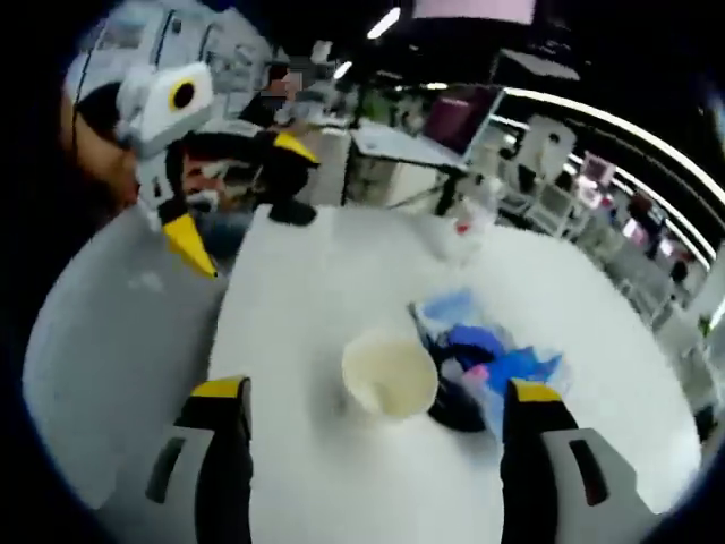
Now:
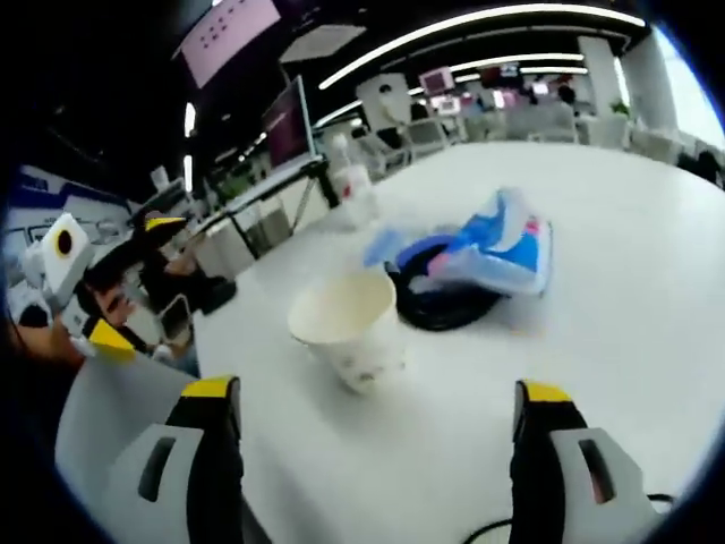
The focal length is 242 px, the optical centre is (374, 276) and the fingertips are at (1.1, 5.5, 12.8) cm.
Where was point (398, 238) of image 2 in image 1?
[467, 308]
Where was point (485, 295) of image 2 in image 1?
[479, 422]
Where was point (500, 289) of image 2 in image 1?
[489, 428]
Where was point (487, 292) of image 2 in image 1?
[481, 422]
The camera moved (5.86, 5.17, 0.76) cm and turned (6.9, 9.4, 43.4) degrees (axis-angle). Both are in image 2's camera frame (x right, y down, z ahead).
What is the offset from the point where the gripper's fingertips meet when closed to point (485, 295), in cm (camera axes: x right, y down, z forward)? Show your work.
In image 1: (479, 422)
Lens distortion: too large to triangulate
Depth by eye ~ 19.3 cm
Right of the camera ~ 9.6 cm
Down from the camera ~ 1.6 cm
From the fingertips = (right, down, depth) - fingertips = (9.6, 1.6, 19.3) - (1.1, 5.5, 12.8) = (8.5, -3.9, 6.5) cm
Between the fingers? no
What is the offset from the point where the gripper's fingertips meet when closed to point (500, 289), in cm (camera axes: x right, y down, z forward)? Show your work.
In image 1: (489, 428)
Lens distortion: too large to triangulate
Depth by eye ~ 16.3 cm
Right of the camera ~ 9.4 cm
Down from the camera ~ 0.9 cm
From the fingertips = (right, down, depth) - fingertips = (9.4, 0.9, 16.3) - (1.1, 5.5, 12.8) = (8.3, -4.6, 3.5) cm
Between the fingers? no
